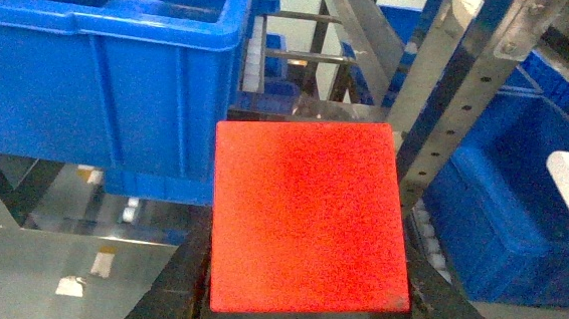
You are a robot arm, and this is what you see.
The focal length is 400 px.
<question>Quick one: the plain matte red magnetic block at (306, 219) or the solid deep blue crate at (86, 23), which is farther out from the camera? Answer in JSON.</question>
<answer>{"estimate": "solid deep blue crate"}</answer>
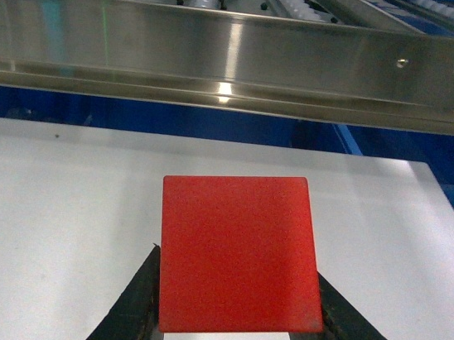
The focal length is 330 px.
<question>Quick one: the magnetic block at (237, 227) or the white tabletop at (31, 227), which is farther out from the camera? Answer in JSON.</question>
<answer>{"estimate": "white tabletop"}</answer>
